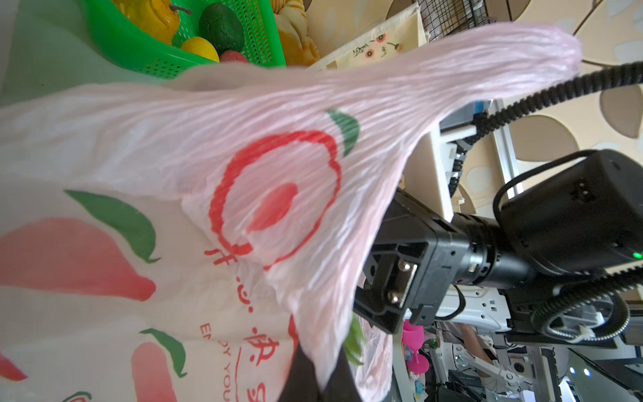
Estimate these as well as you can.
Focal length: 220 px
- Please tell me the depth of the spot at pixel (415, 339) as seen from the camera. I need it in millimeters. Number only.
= 744
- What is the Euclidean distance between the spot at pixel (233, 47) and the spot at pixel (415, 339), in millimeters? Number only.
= 891
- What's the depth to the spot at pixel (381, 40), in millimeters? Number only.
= 316
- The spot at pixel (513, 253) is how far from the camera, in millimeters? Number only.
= 167
